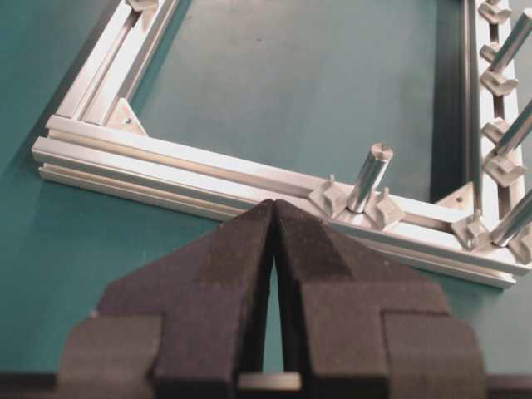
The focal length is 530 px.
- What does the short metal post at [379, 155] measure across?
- approx. 1.2 centimeters
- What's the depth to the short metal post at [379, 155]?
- approx. 27.7 centimeters
